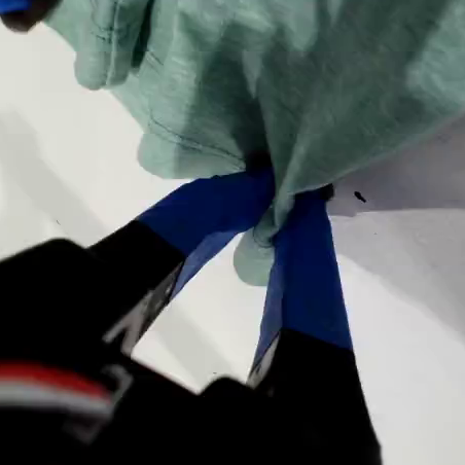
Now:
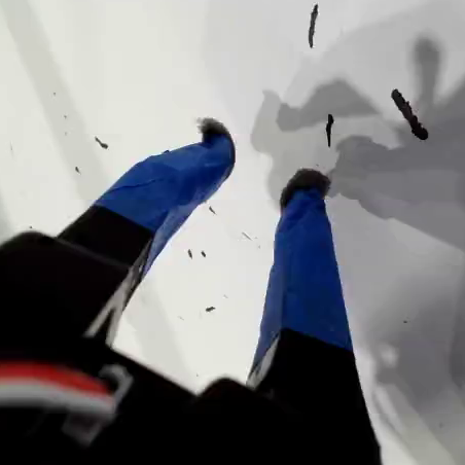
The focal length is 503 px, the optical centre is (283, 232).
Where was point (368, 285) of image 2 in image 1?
out of view
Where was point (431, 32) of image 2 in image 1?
out of view
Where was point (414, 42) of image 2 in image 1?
out of view
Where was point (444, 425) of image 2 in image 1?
out of view
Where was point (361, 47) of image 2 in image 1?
out of view
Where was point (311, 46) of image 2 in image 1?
out of view
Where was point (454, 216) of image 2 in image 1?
out of view
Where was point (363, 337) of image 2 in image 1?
out of view
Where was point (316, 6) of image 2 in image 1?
out of view
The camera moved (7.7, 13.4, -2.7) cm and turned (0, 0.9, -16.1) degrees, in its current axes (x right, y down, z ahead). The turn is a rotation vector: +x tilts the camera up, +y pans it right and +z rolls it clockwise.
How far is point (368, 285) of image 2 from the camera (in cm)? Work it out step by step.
In image 1: out of view, so can't triangulate
Depth ≈ 18.2 cm
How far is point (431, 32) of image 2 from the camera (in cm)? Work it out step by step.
In image 1: out of view, so can't triangulate
Depth ≈ 14.0 cm
